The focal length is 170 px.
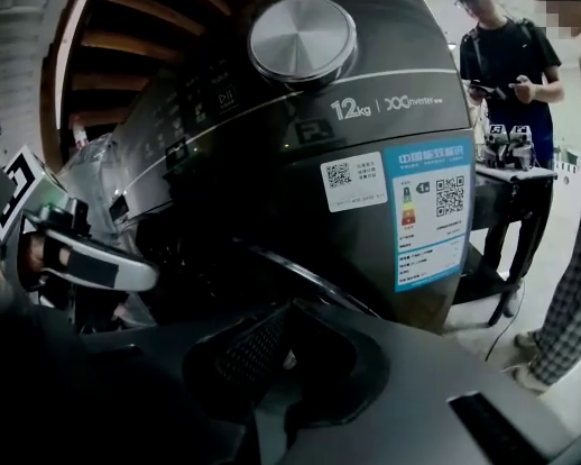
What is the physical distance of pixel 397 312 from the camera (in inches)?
5.24

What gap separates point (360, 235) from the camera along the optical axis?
4.47 inches

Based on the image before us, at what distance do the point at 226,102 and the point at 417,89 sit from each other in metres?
0.129

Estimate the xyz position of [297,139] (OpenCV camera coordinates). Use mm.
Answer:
(5, -58, 98)

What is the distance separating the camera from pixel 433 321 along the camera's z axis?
0.133m

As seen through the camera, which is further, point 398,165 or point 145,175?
point 145,175

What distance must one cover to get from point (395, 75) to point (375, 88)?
0.016m

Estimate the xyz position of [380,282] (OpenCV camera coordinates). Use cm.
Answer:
(7.1, 4.1, 12.4)

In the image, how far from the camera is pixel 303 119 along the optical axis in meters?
0.092

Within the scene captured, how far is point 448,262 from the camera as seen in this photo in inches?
4.25

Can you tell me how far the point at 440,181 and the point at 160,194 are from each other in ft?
0.788

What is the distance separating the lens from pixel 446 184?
8.7 centimetres

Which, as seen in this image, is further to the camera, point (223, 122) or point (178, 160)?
point (178, 160)

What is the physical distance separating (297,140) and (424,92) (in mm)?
88

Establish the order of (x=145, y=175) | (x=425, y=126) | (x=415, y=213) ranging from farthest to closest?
(x=145, y=175) > (x=415, y=213) > (x=425, y=126)

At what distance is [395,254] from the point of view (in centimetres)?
11.3

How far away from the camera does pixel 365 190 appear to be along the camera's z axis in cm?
10.1

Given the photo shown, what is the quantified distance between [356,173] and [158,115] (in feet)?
0.601

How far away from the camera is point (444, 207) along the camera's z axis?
3.64 inches

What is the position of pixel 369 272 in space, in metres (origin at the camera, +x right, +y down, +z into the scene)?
(0.060, 0.031, 0.123)

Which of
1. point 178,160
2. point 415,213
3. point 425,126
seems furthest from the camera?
point 178,160

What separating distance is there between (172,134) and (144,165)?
0.063 m

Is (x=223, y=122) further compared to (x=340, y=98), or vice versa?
(x=223, y=122)
